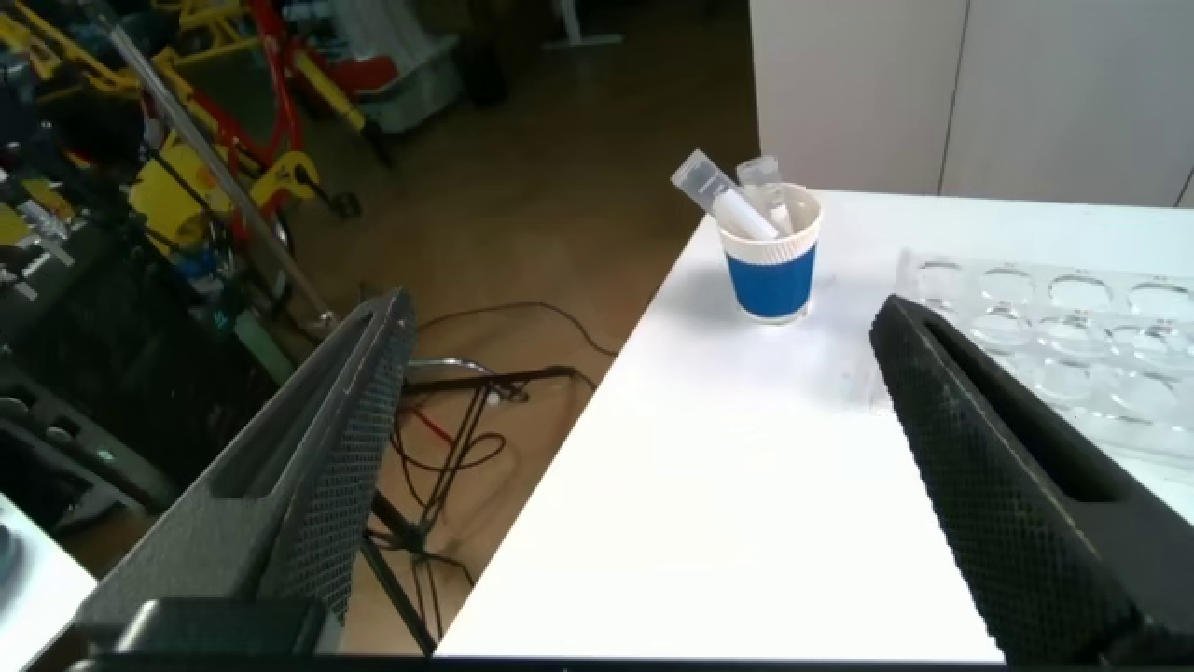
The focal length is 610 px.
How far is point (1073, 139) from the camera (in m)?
1.144
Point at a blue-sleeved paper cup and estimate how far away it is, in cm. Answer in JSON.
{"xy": [769, 262], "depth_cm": 44.6}
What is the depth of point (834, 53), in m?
1.102
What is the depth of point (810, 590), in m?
0.345
